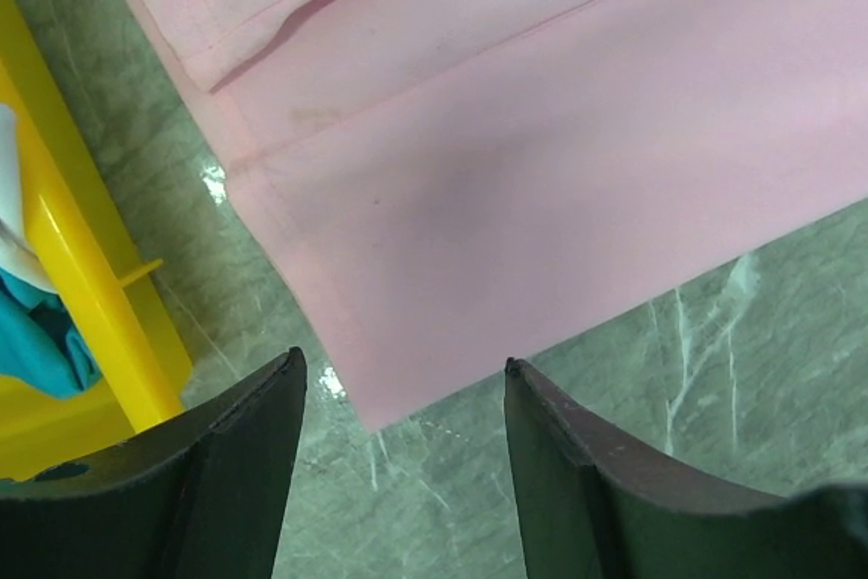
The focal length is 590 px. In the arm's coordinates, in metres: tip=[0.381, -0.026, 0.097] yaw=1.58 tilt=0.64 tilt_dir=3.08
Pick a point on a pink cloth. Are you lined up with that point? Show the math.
Pink cloth: at (510, 135)
Going straight down, the gripper lands at: (403, 292)
Offset right in the picture ≈ 0.040 m
Offset up in the picture ≈ 0.060 m
Picture right, in the arm's axes = (cos(yaw), sin(yaw)) = (cos(1.58), sin(1.58)) = (-0.009, 1.000)
Picture up, in the arm's axes = (-sin(yaw), cos(yaw)) = (-1.000, -0.009)
Move = offset right × picture right + offset up × picture up = 0.040 × (-0.009, 1.000) + 0.060 × (-1.000, -0.009) = (-0.060, 0.039) m
Goal = tip + move = (0.381, -0.026) + (-0.060, 0.039) = (0.321, 0.013) m
Distance to move = √((-0.060)² + 0.039²) = 0.072 m
Lined up (within 0.02 m)? 0.072 ≥ 0.02, so no
